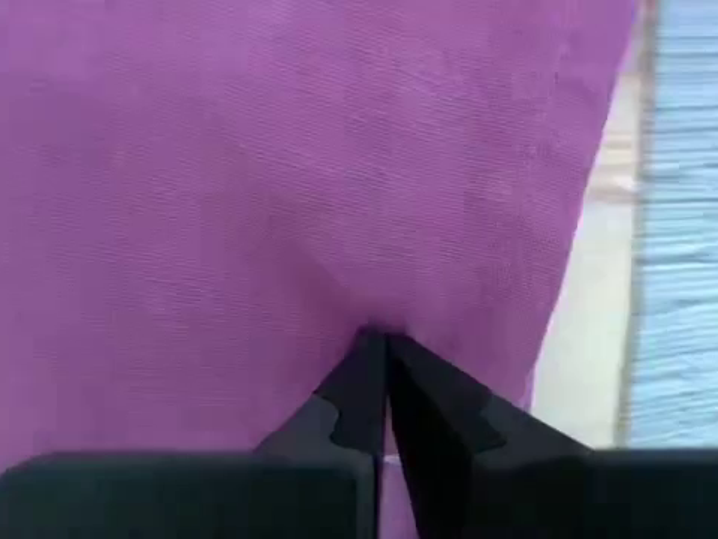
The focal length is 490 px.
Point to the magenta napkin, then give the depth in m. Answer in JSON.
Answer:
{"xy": [269, 196], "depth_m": 0.096}

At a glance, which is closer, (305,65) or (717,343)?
(305,65)

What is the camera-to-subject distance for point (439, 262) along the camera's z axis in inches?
4.10

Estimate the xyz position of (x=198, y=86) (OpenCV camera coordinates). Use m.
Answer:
(-0.030, -0.034, 0.090)

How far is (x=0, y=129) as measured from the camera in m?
0.084

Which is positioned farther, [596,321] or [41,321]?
[596,321]

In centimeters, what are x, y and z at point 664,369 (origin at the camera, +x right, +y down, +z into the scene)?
(7.4, 2.4, 11.7)

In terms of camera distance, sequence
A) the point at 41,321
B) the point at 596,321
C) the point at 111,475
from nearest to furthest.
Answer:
the point at 111,475 → the point at 41,321 → the point at 596,321

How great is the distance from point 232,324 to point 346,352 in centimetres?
2.5

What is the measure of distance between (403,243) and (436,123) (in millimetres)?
25

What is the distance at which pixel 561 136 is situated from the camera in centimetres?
10.2

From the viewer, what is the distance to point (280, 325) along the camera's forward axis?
3.99 inches

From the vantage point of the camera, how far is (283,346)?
102mm

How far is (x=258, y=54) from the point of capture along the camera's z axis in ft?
0.300

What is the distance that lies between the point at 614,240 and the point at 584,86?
3.3cm

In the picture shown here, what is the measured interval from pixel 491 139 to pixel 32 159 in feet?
0.289

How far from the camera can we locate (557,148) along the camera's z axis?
4.02 inches

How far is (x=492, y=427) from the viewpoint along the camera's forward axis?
6.4cm
